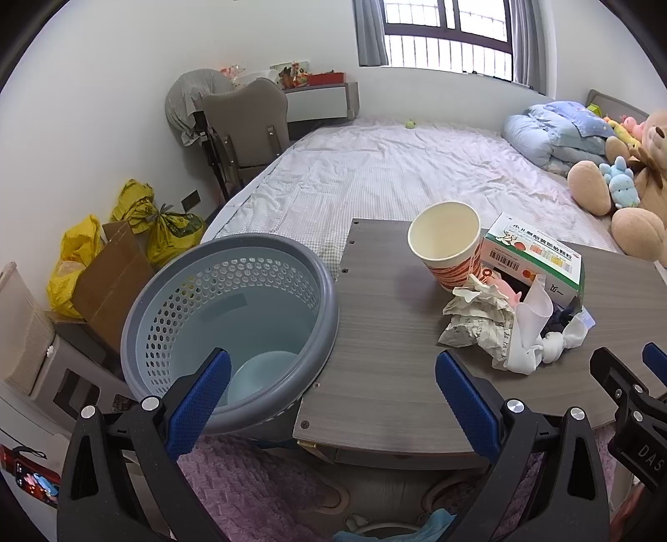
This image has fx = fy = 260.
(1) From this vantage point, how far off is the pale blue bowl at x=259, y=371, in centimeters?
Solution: ~45.0 cm
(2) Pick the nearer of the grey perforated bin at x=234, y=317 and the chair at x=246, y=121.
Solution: The grey perforated bin
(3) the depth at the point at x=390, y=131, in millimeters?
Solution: ~1160 mm
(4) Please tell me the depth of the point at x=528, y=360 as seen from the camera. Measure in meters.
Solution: ~0.172 m
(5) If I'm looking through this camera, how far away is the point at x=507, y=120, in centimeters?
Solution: ~110.6 cm
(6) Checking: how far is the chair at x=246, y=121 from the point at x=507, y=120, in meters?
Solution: ~1.554 m
